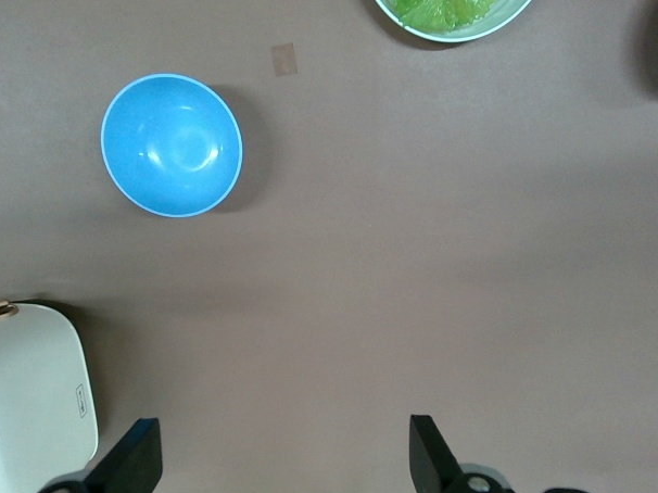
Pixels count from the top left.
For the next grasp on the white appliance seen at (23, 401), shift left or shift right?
left
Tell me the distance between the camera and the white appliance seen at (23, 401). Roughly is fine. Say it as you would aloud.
sixteen inches
